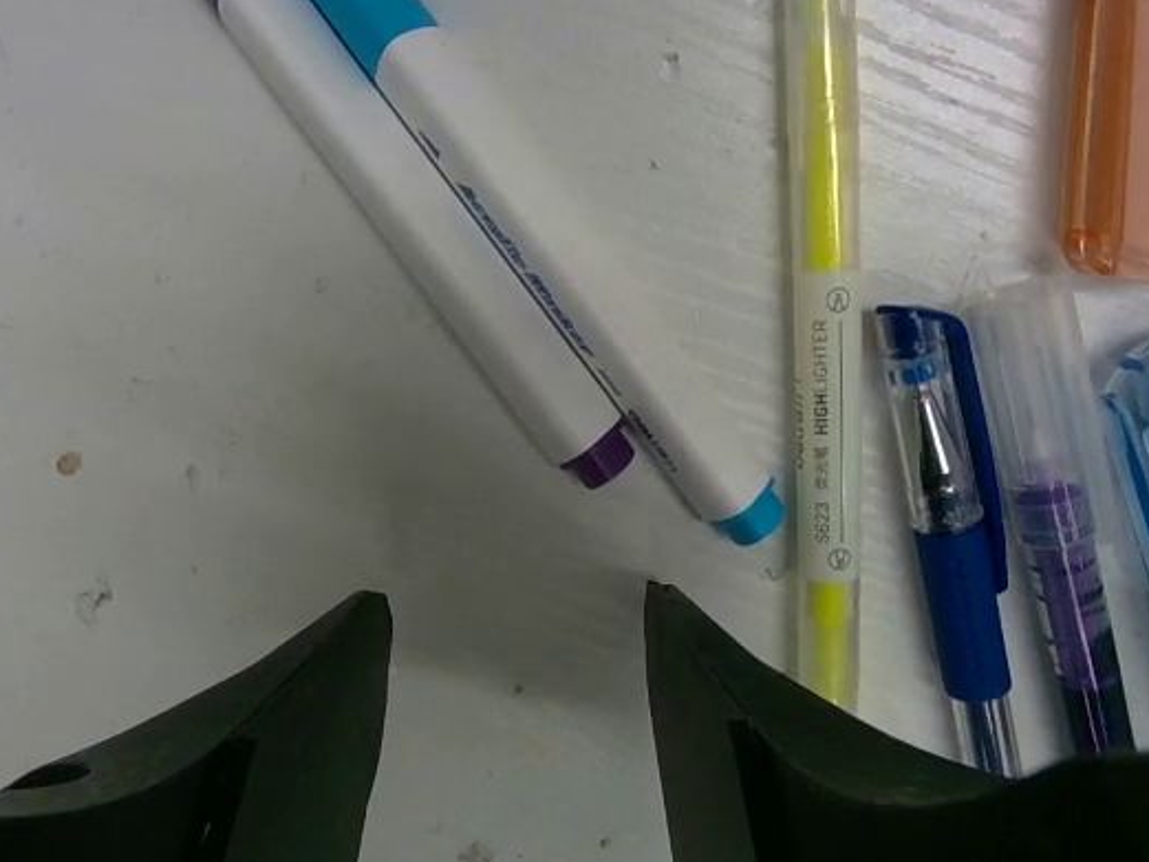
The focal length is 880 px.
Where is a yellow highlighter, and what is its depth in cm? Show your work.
Location: (819, 289)
Edge pixels: (793, 335), (861, 334)
Size in pixels = √((861 - 793)² + (335 - 334)²) = 68 px
Physical size ≈ 1.0 cm
Depth = focal length · physical size / size in pixels = 880 · 1.0 / 68 = 12.9 cm
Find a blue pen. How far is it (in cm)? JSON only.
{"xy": [951, 554], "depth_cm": 13.6}
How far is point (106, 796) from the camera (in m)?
0.06
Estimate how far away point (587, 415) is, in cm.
14.3
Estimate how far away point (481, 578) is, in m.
0.16
